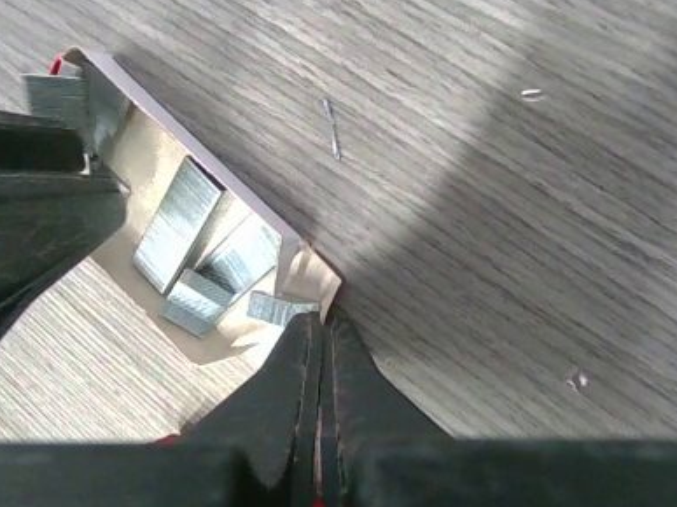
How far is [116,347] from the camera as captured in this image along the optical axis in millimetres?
192

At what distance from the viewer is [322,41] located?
137 millimetres

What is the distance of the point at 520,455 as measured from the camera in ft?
0.112

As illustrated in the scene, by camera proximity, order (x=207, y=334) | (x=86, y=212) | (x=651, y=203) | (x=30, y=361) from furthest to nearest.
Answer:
(x=30, y=361) > (x=207, y=334) > (x=86, y=212) > (x=651, y=203)

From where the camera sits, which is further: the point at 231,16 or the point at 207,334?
the point at 207,334

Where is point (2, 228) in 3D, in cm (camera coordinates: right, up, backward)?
(-6.2, 0.5, -12.6)

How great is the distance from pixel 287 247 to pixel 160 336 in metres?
0.055

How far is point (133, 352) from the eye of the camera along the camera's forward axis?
18.9 cm

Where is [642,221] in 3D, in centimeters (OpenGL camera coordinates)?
(5.2, 0.6, -11.7)

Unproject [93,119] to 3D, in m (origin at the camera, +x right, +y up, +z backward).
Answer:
(-0.059, 0.032, -0.163)

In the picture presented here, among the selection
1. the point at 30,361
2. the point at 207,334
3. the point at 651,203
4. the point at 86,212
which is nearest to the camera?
the point at 651,203

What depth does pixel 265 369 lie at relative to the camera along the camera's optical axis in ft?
0.357

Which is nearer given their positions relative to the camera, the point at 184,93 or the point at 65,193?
the point at 65,193

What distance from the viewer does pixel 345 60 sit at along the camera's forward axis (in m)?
0.135

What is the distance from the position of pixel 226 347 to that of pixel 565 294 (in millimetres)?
82

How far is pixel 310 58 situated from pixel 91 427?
0.135 meters

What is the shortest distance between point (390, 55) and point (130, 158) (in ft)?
0.235

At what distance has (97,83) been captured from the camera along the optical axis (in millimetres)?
161

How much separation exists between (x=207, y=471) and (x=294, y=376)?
69 millimetres

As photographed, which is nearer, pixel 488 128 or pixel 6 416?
pixel 488 128

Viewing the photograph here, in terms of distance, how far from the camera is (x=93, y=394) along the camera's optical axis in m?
0.203

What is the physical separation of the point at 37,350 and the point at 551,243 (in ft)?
0.526

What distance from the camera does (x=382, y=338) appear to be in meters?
0.148
